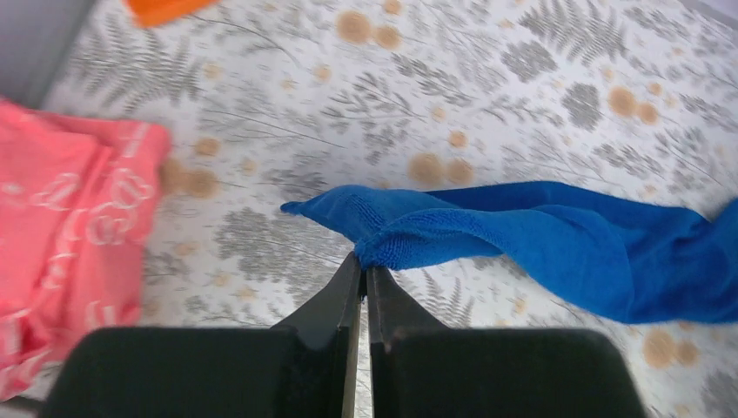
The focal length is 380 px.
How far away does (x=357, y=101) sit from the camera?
41.7 centimetres

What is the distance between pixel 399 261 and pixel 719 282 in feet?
1.75

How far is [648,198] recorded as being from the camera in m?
0.48

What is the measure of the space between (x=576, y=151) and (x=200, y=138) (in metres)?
0.44

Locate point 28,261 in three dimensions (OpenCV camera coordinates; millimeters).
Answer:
(-260, 38, 281)

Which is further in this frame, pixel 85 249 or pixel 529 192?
pixel 529 192

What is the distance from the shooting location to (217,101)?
38.9cm

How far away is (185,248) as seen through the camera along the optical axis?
36.9 centimetres

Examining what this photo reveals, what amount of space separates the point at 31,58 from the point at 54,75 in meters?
0.03

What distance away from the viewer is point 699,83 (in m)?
0.51

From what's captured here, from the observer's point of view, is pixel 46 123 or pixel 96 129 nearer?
pixel 46 123

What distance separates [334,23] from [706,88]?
0.51 m

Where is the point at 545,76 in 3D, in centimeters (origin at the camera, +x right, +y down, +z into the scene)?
(21.8, -17.0, 46.5)

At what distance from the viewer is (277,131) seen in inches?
15.64

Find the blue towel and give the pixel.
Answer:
[487, 235]

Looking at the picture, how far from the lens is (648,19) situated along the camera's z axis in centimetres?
50.4

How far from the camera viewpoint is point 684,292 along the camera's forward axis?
45.3cm

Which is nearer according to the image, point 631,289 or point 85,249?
point 85,249
